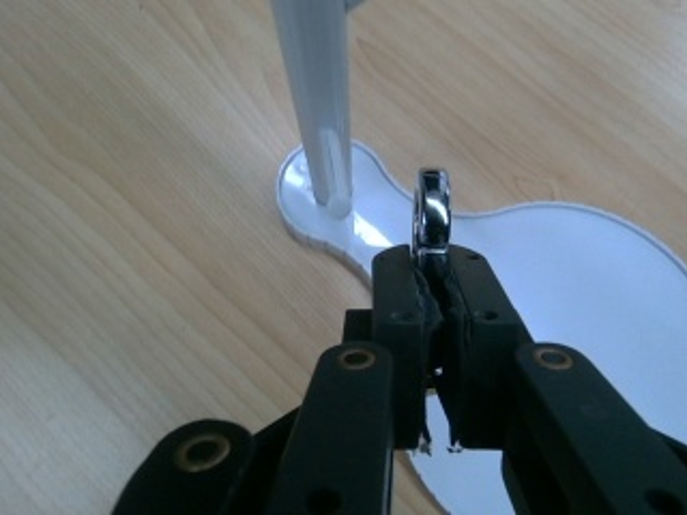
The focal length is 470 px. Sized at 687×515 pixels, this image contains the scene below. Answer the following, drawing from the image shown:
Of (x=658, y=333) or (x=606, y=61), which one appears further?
(x=606, y=61)

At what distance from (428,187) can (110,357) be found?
7.91 inches

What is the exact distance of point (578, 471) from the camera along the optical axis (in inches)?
1.96

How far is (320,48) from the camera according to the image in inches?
5.07

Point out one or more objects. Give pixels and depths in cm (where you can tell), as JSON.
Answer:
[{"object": "post", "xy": [320, 119], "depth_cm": 16.1}, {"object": "small shiny silver metal ring", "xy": [430, 209]}]

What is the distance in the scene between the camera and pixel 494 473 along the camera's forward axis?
202 mm

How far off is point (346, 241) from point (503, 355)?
16.0 centimetres

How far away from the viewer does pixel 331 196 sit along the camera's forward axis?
225 mm

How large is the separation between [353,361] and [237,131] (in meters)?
0.218

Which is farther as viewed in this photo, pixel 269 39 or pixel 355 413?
pixel 269 39

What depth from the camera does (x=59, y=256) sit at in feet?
0.829

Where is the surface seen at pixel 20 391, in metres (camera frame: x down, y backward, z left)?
(0.064, -0.236, 0.153)

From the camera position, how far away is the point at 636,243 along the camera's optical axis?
0.744 feet

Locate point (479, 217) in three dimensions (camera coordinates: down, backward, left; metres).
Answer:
(-0.020, -0.235, -0.070)

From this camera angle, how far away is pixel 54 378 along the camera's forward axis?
237 mm

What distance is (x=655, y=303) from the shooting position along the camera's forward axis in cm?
21.9

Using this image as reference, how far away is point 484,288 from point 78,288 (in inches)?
8.92

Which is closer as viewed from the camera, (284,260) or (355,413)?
(355,413)
